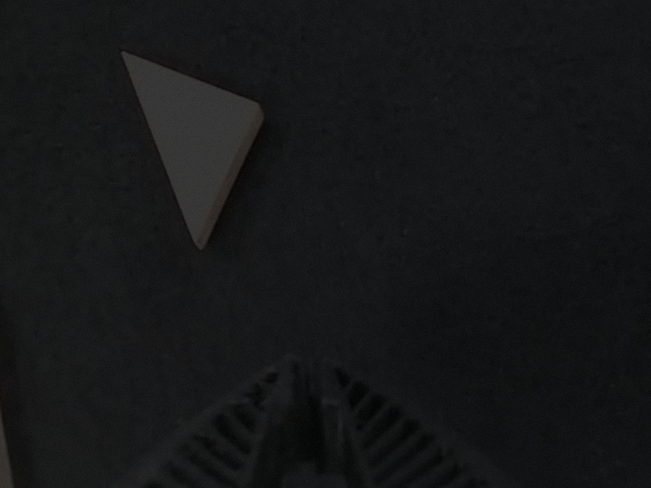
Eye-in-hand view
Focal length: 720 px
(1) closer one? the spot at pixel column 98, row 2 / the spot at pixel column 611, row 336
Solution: spot at pixel column 611, row 336
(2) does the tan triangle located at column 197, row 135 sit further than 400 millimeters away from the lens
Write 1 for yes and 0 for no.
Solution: 0
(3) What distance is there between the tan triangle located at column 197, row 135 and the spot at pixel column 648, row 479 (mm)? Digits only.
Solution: 125
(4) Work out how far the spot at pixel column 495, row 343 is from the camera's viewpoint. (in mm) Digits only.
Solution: 158
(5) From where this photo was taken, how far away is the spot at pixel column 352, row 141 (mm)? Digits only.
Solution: 172
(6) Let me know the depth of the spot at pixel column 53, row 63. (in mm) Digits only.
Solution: 186
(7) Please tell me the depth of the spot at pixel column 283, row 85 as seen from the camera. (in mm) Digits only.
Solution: 177
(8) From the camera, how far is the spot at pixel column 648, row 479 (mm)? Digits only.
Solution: 148
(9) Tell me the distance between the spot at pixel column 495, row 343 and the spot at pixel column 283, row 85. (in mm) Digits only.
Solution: 79
